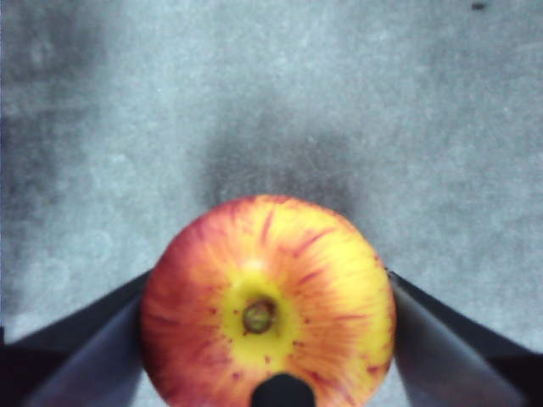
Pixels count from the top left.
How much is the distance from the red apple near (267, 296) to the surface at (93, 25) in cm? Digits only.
15.5
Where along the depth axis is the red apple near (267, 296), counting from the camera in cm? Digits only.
9.3
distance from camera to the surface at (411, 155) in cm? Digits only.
15.3
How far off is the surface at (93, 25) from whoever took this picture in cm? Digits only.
17.5
